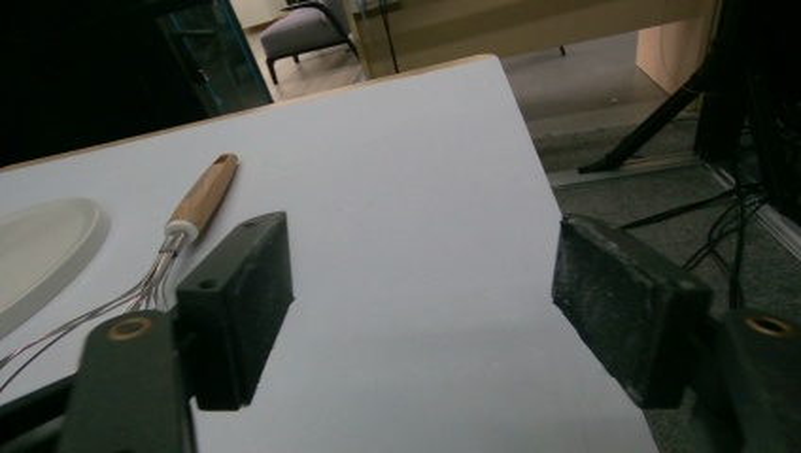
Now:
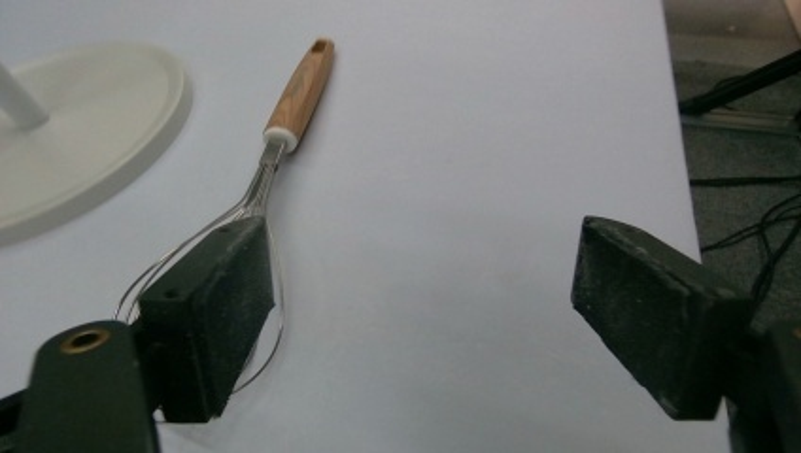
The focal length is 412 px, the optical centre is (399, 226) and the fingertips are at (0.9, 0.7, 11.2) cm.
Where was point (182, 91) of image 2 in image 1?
[96, 223]
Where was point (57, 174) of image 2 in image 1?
out of view
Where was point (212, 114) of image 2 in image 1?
[126, 236]
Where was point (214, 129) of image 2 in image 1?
[126, 246]
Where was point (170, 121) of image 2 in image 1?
[83, 245]
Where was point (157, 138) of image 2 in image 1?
[68, 265]
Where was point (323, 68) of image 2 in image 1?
[225, 174]
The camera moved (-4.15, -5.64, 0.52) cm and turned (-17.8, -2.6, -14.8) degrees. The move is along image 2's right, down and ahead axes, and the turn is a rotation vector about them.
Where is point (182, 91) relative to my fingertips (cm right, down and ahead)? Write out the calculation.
Same point in image 1: (96, 223)
Lens distortion: small
With the camera's turn undone = (96, 223) rotated by (17.8, 2.6, 14.8) degrees = (129, 13)
Disparity in y = 13 - 91 = -78 px
Pixels from centre = 13 - 226 = -213 px
Depth = (focal length * move down - pixels from centre * move ahead) / disparity = (412 * (-5.64) - (-213) * 0.52) / (-78) = (-2323.68 - (-110.76)) / (-78) = -2212.92 / (-78) = 28.4 cm
Right of the camera: about -15.2 cm
Down from the camera: about -9.3 cm
Offset = (right, down, depth) - fingertips = (-15.2, -9.3, 28.4) - (0.9, 0.7, 11.2) = (-16.1, -10.0, 17.2) cm
Between the fingers? no
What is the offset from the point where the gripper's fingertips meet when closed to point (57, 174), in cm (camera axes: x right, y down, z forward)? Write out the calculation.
Same point in image 1: out of view, so can't triangulate
Depth by eye: about 24.7 cm
Right of the camera: about -20.7 cm
Down from the camera: about -3.1 cm
Offset = (right, down, depth) - fingertips = (-20.7, -3.1, 24.7) - (0.9, 0.7, 11.2) = (-21.6, -3.8, 13.5) cm
Between the fingers? no
